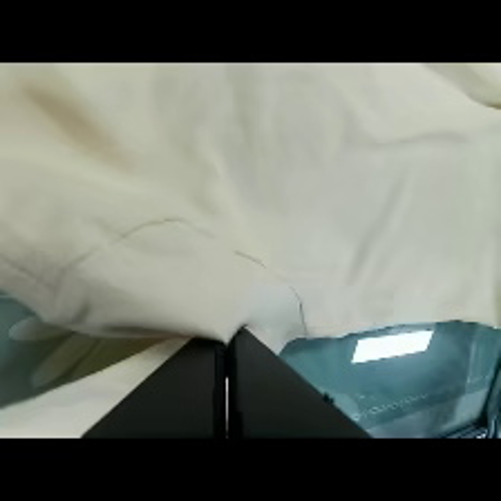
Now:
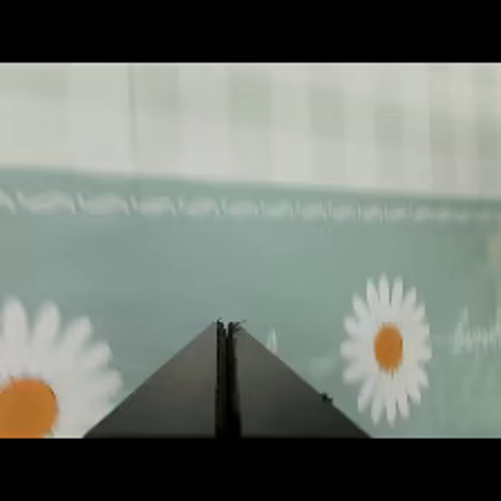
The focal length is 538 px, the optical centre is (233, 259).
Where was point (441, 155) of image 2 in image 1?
out of view
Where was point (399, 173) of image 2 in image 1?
out of view
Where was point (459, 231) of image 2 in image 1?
out of view
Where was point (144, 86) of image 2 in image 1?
out of view
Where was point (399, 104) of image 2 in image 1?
out of view
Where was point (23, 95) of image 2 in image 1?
out of view
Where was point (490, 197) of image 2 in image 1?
out of view
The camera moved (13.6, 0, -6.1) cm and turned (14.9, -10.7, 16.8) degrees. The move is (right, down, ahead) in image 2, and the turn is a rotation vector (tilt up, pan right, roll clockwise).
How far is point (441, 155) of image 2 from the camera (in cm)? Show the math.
Match in image 1: out of view, so can't triangulate
Depth ≈ 52.6 cm
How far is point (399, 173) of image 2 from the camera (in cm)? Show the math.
Match in image 1: out of view, so can't triangulate
Depth ≈ 49.0 cm
